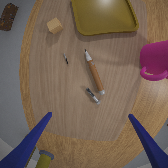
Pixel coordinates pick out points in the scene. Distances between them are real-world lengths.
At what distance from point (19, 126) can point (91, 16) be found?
8.181 feet

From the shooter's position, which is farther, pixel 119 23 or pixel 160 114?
pixel 160 114

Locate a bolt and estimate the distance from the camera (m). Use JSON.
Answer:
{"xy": [66, 58], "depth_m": 0.180}

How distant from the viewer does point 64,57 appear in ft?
0.599

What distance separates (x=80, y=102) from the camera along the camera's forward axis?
0.210 meters

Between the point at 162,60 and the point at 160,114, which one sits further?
the point at 160,114

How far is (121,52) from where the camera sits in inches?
6.65

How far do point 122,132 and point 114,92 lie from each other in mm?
164

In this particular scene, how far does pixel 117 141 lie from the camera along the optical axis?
0.251 m

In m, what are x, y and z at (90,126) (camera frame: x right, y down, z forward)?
(0.017, 0.129, 0.231)

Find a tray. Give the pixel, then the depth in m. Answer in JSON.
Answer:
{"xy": [104, 16], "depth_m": 0.145}

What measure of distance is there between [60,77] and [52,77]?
21 millimetres

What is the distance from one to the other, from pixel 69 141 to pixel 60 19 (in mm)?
398

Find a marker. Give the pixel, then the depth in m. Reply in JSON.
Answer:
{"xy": [94, 73], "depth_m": 0.174}

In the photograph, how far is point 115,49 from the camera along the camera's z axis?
0.553ft

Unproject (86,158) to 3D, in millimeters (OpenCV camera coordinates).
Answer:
(6, 375, 301)

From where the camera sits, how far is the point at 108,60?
0.177m

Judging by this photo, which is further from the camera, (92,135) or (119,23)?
(92,135)

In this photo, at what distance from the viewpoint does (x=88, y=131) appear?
0.238 m

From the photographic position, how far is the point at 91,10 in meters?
0.143

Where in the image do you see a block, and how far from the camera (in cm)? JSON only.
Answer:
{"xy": [54, 26], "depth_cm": 14.0}

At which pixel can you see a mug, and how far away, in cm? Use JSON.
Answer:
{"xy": [166, 60], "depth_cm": 8.1}
